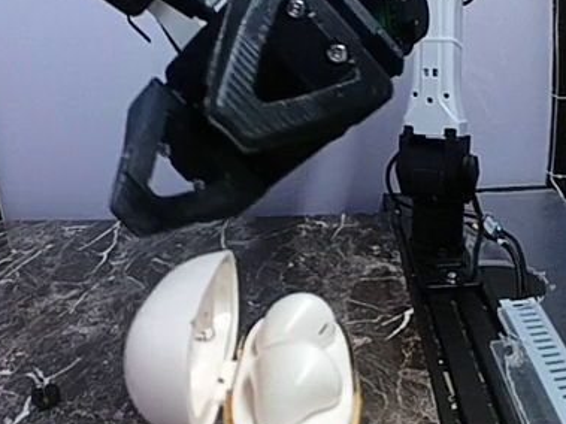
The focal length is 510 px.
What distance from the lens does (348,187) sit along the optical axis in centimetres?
79.2

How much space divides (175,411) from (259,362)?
0.016m

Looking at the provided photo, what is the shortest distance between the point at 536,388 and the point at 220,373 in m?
0.355

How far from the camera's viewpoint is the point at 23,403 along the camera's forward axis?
1.239 ft

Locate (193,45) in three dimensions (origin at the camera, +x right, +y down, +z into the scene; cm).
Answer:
(-3.4, -6.4, 18.8)

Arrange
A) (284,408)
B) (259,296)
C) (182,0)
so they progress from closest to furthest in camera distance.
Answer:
(284,408) < (182,0) < (259,296)

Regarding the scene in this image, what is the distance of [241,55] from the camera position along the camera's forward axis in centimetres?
14.9

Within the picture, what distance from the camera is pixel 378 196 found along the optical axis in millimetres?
793

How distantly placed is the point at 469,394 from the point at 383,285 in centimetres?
18.9

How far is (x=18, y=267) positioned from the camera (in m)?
0.624

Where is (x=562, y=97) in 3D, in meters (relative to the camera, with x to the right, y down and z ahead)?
(0.438, -0.174, 0.707)

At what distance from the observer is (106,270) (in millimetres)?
611

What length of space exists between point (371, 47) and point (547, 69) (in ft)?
2.191

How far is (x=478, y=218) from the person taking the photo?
0.578 meters

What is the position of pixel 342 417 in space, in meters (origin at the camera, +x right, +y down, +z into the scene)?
(0.009, 0.033, 0.077)

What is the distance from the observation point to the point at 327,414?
7.7 cm

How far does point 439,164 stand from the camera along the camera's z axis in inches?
20.28

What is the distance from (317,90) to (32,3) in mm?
788

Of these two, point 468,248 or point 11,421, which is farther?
point 468,248

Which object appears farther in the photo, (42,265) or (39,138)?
(39,138)

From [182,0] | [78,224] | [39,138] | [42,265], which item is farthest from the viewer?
[39,138]

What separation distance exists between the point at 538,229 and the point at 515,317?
0.730 feet

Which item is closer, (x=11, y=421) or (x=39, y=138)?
(x=11, y=421)
